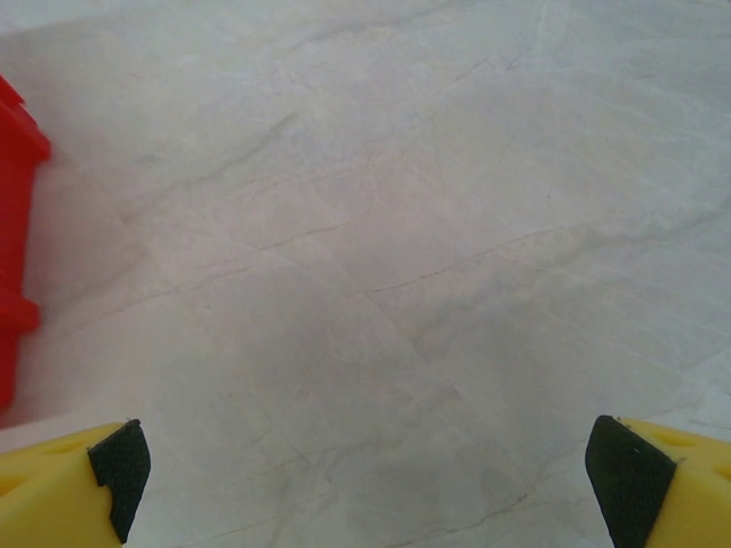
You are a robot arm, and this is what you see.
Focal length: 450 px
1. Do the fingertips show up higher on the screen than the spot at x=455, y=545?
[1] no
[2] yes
[2]
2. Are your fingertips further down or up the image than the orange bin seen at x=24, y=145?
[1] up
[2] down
[2]
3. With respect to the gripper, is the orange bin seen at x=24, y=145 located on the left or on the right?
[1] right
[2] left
[2]
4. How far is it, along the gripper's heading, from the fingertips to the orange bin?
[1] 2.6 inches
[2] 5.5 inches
[2]
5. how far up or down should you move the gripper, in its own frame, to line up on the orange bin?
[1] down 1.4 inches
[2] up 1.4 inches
[2]
